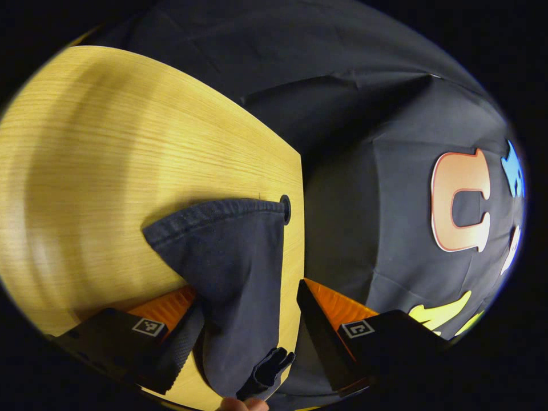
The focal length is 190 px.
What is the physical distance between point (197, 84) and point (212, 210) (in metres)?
0.13

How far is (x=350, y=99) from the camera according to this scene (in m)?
0.37

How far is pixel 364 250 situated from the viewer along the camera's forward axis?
361 mm

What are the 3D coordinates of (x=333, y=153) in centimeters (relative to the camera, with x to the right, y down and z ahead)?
(13.9, -13.5, 39.3)

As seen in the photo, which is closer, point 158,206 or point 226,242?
point 158,206

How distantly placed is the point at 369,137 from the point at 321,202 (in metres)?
0.21

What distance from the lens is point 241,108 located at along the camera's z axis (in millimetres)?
194

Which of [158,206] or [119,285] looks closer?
[119,285]

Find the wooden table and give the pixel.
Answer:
[84,171]

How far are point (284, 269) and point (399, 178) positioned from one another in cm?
32.1

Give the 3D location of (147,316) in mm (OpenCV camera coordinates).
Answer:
(-67, 69, 63)

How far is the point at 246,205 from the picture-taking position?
0.553 feet

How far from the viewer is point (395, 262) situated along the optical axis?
33.1 centimetres

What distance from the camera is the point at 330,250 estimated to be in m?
0.40

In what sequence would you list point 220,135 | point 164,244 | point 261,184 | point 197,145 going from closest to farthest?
1. point 164,244
2. point 197,145
3. point 220,135
4. point 261,184

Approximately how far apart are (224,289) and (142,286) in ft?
0.23

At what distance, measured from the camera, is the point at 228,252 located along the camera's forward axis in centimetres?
14.1

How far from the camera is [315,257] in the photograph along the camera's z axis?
16.52 inches
